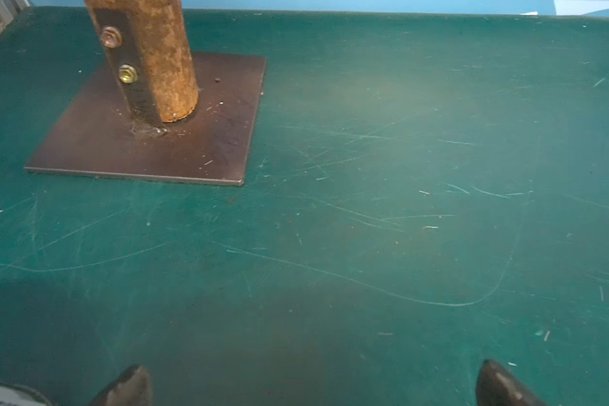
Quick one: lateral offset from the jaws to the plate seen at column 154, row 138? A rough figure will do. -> left 11cm
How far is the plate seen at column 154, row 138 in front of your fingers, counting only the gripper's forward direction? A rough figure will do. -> 16cm
